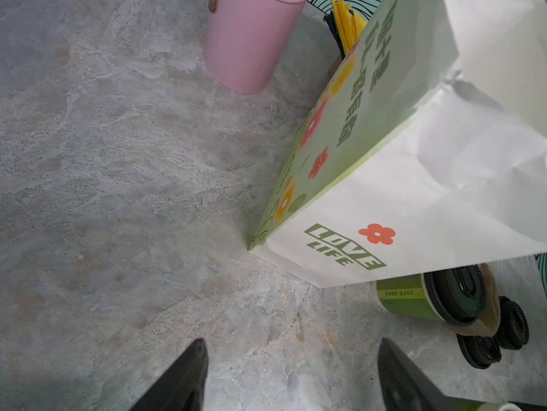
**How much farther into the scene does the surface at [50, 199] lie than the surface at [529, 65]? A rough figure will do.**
75 mm

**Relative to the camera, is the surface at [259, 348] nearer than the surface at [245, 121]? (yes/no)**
yes

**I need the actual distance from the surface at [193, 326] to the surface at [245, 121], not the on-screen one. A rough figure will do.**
259 mm

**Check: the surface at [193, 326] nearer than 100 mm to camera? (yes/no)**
no

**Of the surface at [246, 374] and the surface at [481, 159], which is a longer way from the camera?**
the surface at [246, 374]

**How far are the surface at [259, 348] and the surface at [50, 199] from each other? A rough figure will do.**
251 mm

